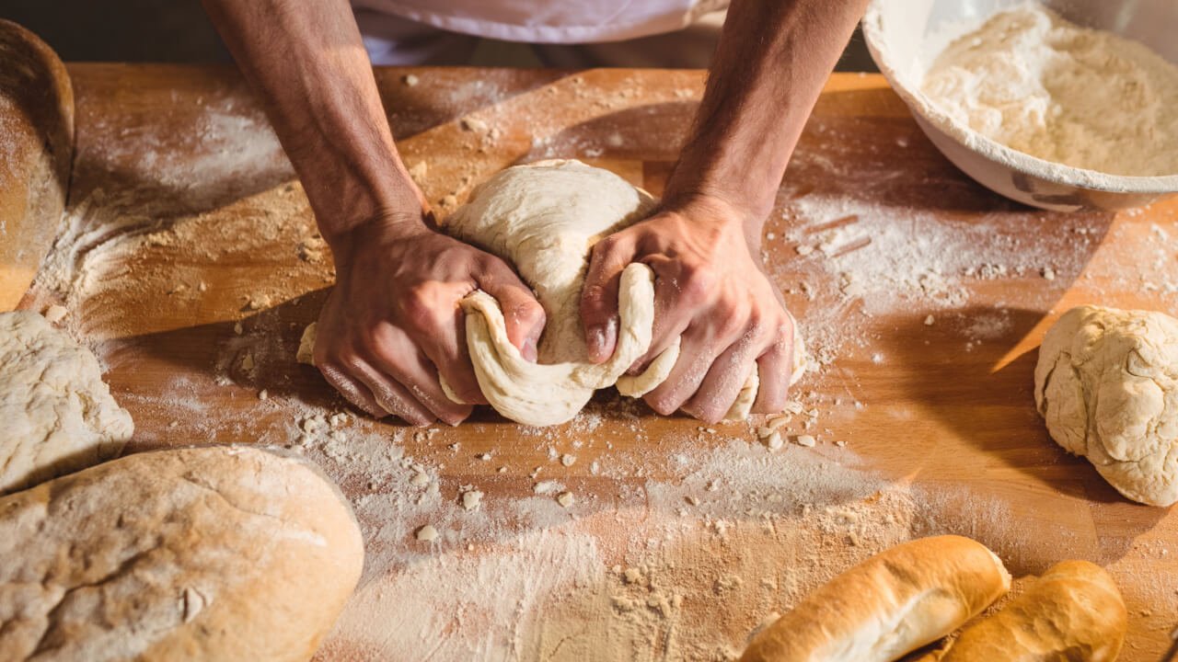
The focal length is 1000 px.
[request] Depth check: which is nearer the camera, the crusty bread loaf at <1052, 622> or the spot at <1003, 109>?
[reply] the crusty bread loaf at <1052, 622>
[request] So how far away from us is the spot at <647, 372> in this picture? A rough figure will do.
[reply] 66 cm
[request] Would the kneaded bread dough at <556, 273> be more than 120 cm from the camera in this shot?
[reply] no
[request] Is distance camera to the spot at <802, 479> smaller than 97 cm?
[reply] yes
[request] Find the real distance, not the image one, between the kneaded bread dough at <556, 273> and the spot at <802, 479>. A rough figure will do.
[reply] 22 cm
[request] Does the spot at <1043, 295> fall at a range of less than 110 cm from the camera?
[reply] yes
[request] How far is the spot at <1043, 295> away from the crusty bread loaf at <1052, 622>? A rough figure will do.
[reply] 28 cm
